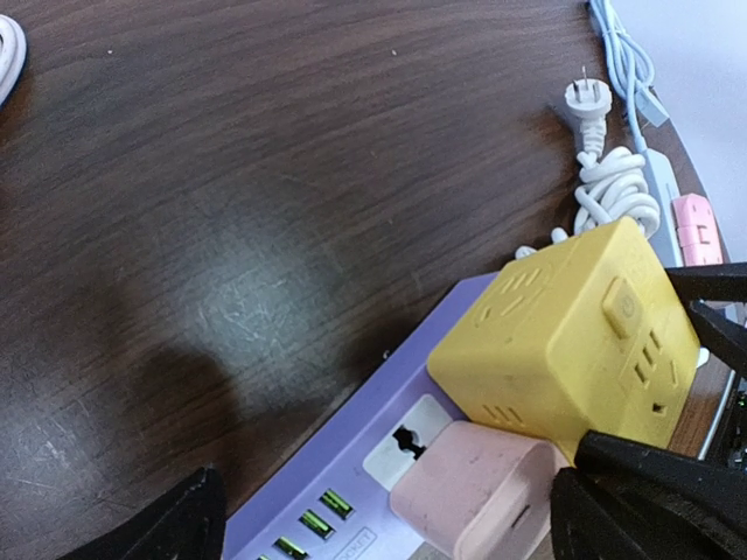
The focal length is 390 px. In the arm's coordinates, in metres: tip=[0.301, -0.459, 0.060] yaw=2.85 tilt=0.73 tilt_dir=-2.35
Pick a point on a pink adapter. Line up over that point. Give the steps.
Pink adapter: at (473, 496)
Spot straight below the gripper: (356, 472)
Gap right in the image ≈ 0.020 m
Gap up in the image ≈ 0.000 m
Image right, in the arm's axes = (cos(yaw), sin(yaw)) = (cos(2.85), sin(2.85)) = (-0.958, 0.287)
Image up, in the arm's axes = (-sin(yaw), cos(yaw)) = (-0.287, -0.958)
Move = gap right * image right + gap up * image up = 0.020 * (-0.958, 0.287) + 0.000 * (-0.287, -0.958) = (-0.019, 0.006) m
New position = tip + move = (0.301, -0.459) + (-0.019, 0.006) = (0.282, -0.453) m
Distance to move = sqrt((-0.019)^2 + 0.006^2) = 0.01992 m
Lined up already (within 0.02 m)? 0.01992 < 0.02, so yes
